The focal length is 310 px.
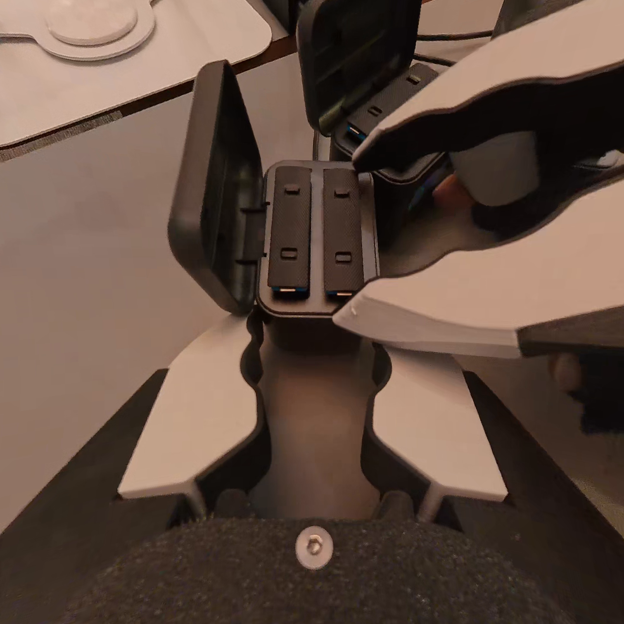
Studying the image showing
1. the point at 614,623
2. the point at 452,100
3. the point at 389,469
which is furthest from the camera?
the point at 452,100

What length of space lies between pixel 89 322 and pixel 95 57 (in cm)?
19.6

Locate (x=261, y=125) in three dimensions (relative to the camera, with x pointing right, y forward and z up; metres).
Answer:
(-0.034, 0.223, 0.125)

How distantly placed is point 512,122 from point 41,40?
12.47 inches

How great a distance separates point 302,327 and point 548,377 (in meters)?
0.13

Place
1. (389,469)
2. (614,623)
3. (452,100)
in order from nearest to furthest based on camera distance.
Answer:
(614,623)
(389,469)
(452,100)

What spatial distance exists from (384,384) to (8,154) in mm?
274

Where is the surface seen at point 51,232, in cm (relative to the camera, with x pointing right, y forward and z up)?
(-14.9, 18.6, 4.4)

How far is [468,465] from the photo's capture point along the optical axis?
0.207ft

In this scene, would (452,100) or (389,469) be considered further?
(452,100)

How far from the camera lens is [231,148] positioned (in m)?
0.12

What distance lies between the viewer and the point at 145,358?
15.7 cm

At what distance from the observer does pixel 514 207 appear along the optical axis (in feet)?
0.51

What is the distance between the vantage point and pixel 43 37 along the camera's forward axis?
0.24 metres

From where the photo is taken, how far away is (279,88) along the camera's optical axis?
23.8cm

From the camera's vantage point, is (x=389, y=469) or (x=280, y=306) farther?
(x=280, y=306)

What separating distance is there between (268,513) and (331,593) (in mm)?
103

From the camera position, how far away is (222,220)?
0.11 metres

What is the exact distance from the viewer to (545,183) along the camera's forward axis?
0.395 feet

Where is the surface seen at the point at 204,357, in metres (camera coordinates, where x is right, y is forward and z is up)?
(-0.032, 0.094, -0.014)

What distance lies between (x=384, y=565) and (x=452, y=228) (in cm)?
18.6

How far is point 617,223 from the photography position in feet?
0.20

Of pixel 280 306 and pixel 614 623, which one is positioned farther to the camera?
pixel 280 306
